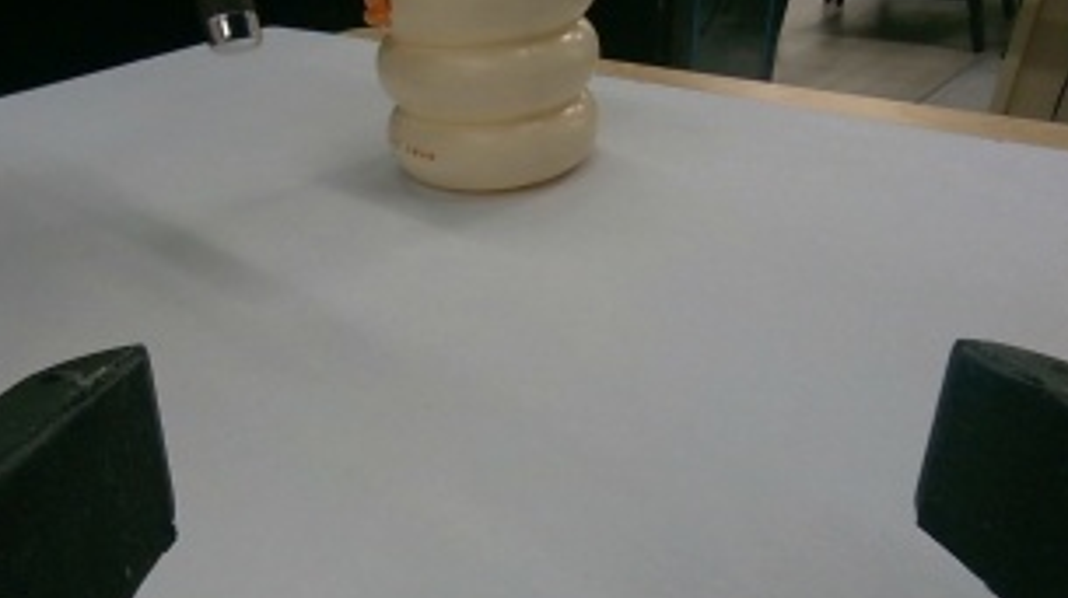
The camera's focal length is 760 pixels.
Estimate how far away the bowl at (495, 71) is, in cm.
33.9
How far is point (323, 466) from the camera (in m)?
0.212
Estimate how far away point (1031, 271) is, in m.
0.261
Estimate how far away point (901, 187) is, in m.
0.325
